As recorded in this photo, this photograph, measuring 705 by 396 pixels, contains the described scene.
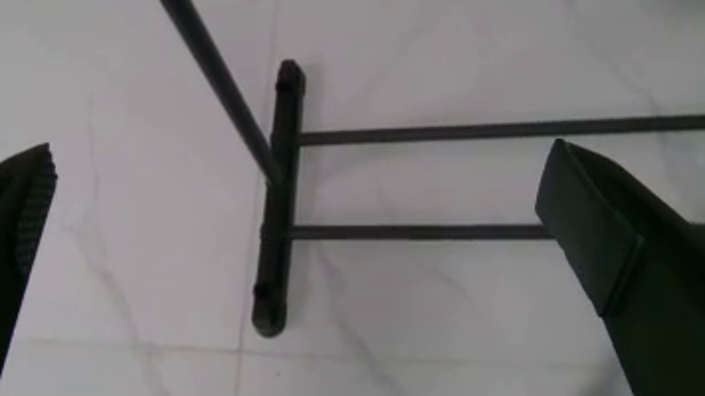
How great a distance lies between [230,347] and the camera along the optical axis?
830mm

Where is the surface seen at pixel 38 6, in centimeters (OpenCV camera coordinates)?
(-58.4, -35.8, 112.2)

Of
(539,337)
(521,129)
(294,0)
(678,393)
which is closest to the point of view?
(678,393)

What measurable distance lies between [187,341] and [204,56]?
0.41m

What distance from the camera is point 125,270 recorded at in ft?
2.93

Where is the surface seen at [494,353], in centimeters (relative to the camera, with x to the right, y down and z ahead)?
(16.0, 18.0, 79.0)

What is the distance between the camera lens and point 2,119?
1028 mm

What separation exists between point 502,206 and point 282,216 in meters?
0.28

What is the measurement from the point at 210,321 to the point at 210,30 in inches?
18.94

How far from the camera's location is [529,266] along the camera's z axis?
82.5cm

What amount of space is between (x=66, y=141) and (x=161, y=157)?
176 millimetres

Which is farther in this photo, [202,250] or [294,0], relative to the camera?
[294,0]

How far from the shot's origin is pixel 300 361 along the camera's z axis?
81.2 centimetres

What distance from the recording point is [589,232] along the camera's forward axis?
19.9cm

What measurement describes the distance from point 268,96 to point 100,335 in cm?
42.7

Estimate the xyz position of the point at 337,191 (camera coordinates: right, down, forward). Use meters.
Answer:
(-0.023, -0.010, 0.899)

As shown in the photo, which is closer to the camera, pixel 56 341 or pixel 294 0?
pixel 56 341

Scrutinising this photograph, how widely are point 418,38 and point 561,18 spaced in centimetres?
19.6

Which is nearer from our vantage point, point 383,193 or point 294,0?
point 383,193

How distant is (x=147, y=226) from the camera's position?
916mm

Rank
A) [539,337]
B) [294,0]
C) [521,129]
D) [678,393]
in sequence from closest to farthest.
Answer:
1. [678,393]
2. [539,337]
3. [521,129]
4. [294,0]

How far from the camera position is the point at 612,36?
0.94m

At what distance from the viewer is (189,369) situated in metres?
0.82
